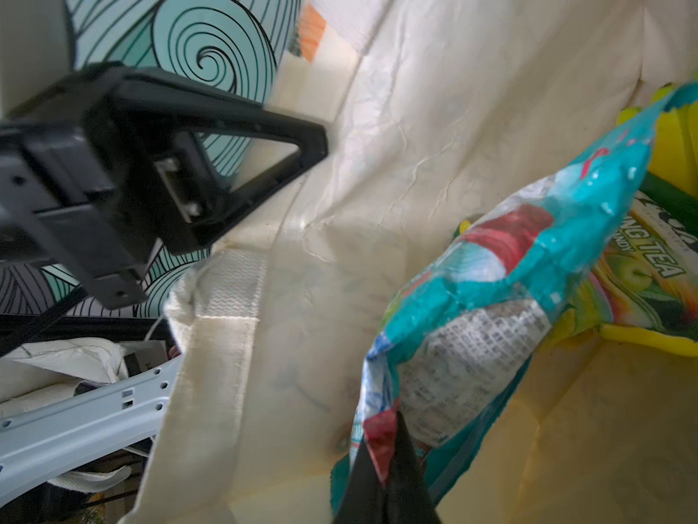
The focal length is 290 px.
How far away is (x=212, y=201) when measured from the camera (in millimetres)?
147

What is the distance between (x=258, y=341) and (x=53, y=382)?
75.0cm

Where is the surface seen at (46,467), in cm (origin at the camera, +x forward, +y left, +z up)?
(29.2, 25.7, -16.5)

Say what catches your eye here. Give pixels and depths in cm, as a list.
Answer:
- green-yellow candy packet [679,280]: 11.6 cm
- teal-red candy packet [520,280]: 7.4 cm

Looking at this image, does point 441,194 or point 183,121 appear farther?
point 441,194

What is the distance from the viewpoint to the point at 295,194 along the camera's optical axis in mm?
168

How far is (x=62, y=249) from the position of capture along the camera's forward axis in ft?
0.36

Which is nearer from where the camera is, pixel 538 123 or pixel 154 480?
pixel 154 480

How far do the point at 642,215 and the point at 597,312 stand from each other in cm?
7.1

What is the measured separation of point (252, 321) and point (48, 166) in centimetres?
8.8

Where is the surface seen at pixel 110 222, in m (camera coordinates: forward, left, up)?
(0.109, 0.079, 0.012)

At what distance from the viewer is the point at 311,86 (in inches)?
5.46

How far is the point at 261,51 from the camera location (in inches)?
17.91

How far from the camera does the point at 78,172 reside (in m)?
0.10

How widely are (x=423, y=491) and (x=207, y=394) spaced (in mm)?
110

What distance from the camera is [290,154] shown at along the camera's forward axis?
6.02 inches

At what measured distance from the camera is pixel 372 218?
0.630 ft

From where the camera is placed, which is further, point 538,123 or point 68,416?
point 68,416
